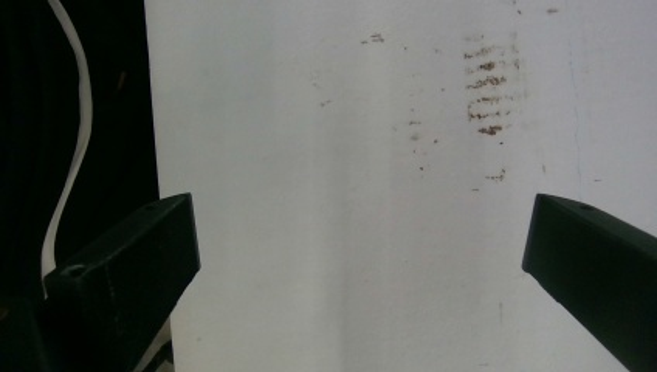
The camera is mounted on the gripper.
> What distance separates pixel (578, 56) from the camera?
236 mm
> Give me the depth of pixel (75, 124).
323 mm
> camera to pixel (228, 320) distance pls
241 mm
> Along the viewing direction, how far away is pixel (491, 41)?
237 mm
